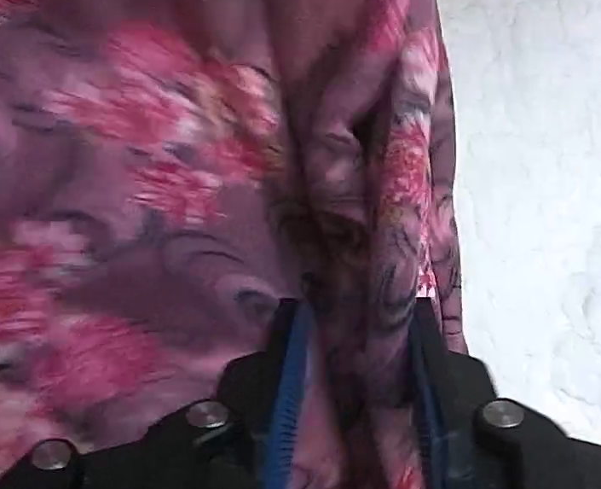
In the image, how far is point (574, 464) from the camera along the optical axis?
0.06 m

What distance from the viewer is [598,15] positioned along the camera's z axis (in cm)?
25.8

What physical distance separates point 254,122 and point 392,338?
75 mm

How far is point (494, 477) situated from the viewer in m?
0.07

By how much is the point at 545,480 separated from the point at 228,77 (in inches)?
5.14

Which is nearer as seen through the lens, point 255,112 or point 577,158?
point 255,112

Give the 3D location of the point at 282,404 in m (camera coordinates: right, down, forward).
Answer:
(-0.004, 0.028, 0.090)

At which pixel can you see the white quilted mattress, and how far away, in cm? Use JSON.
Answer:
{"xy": [594, 150], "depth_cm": 24.2}

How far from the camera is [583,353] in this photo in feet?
0.75

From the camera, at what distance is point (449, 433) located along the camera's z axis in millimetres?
79

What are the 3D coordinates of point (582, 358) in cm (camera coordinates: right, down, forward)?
(13.5, 6.0, 22.7)

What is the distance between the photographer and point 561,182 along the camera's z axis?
0.23m

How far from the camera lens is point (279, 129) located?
0.15 meters

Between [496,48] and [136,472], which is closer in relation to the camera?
[136,472]

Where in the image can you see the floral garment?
(108, 99)

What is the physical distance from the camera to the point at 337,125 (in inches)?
5.37

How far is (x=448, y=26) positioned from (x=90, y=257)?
0.607 feet

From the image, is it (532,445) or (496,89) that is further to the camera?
(496,89)

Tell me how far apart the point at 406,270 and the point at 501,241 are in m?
0.12
